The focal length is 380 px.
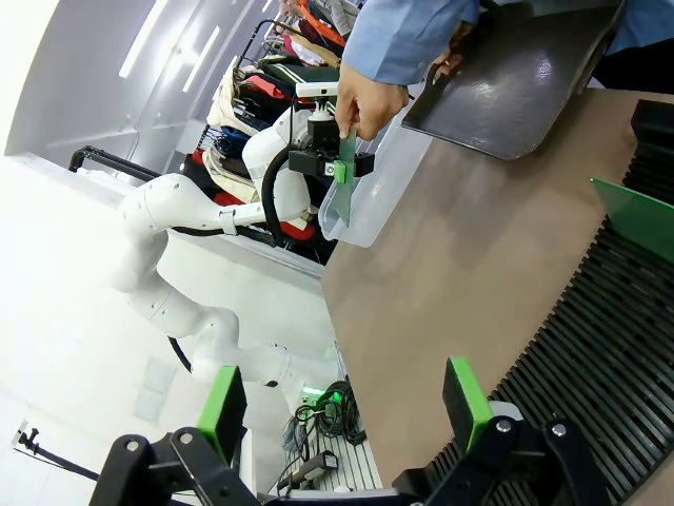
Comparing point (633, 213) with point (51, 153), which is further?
point (51, 153)

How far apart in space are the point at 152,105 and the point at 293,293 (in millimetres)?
3150

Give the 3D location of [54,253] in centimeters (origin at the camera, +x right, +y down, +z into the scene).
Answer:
(-161.1, -4.5, 174.5)

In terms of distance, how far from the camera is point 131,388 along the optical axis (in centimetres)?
215.5

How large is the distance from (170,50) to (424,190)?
12.563ft

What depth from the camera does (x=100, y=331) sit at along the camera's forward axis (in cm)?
196.9

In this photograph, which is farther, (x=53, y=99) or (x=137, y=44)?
(x=137, y=44)

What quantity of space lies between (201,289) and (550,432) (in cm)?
200.2

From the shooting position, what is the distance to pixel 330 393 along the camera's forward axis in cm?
97.2

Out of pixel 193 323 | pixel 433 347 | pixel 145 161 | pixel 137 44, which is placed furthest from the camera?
pixel 145 161

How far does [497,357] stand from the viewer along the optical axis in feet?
1.259

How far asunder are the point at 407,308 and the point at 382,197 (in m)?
0.270

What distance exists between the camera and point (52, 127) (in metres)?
1.897

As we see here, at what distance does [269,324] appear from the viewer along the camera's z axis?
2.050 metres

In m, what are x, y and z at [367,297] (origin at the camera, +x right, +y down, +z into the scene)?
(0.058, 0.072, 0.756)

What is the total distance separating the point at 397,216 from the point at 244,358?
52.8cm

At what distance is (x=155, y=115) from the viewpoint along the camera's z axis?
12.936ft

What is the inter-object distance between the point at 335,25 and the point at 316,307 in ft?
7.319

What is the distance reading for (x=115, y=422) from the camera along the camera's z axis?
2.258m

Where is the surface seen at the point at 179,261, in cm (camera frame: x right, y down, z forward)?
(-81.8, 0.2, 185.9)

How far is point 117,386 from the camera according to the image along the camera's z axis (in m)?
2.134

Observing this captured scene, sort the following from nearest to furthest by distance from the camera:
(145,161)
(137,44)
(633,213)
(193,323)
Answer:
(633,213)
(193,323)
(137,44)
(145,161)

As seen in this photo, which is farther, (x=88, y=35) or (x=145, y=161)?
(x=145, y=161)
